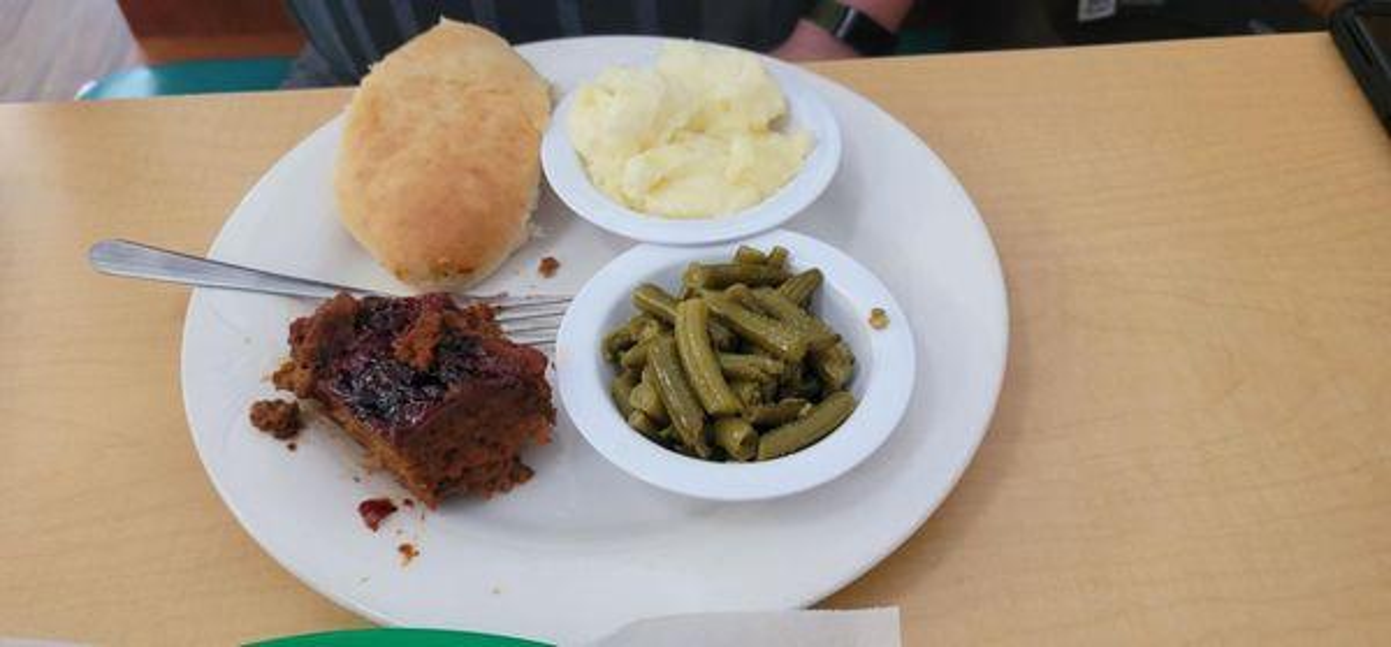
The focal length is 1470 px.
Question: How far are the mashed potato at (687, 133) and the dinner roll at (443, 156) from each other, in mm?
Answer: 97mm

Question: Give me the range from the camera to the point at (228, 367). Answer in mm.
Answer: 524mm

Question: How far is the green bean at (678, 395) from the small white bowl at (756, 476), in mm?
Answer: 39mm

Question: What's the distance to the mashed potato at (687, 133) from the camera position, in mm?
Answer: 592mm

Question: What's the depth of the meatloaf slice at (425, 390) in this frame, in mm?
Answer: 481mm

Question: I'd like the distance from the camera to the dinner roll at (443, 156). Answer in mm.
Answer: 570mm

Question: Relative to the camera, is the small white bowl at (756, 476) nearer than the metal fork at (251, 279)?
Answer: Yes

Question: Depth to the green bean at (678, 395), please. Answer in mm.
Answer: 484mm

